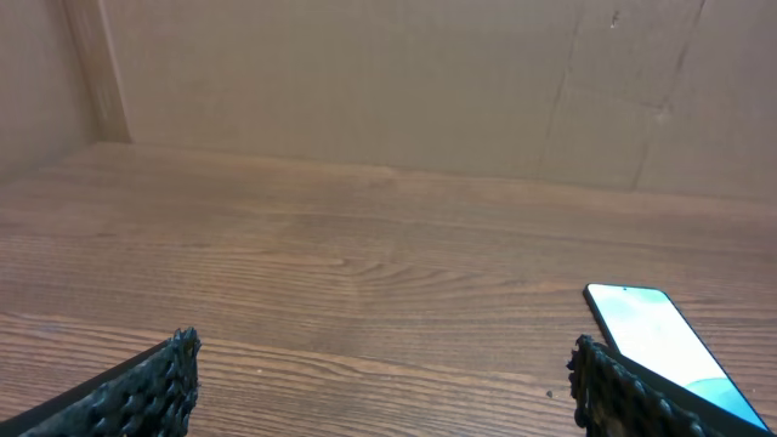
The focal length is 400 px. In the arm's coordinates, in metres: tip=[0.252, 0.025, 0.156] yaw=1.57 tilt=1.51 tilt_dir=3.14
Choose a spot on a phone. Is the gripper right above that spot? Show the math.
Phone: pixel (648, 333)
Going straight down, the gripper lands: below the image
Gap right in the image ≈ 0.229 m
Gap up in the image ≈ 0.172 m
Image right, in the arm's axes = (cos(yaw), sin(yaw)) = (cos(1.57), sin(1.57)) = (0.001, 1.000)
Image up, in the arm's axes = (-sin(yaw), cos(yaw)) = (-1.000, 0.001)
Move = gap right × image right + gap up × image up = 0.229 × (0.001, 1.000) + 0.172 × (-1.000, 0.001) = (-0.172, 0.229) m
Goal = tip + move = (0.252, 0.025) + (-0.172, 0.229) = (0.080, 0.254) m
Distance to move = √((-0.172)² + 0.229²) = 0.286 m
Lined up (within 0.02 m)? 0.286 ≥ 0.02, so no
